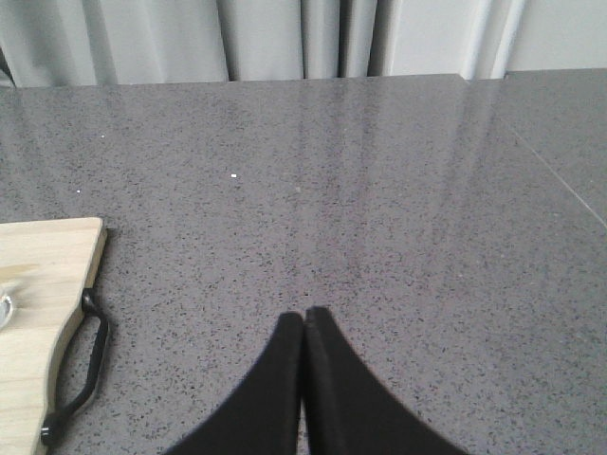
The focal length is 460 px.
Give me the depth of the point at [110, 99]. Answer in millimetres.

around 627 mm

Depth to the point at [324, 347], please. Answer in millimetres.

around 93 mm

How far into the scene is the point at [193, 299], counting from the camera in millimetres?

around 362 mm

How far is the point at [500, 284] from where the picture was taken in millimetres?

around 380 mm

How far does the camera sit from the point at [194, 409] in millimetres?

around 293 mm

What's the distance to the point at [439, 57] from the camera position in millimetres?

around 702 mm

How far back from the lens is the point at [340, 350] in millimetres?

around 92 mm

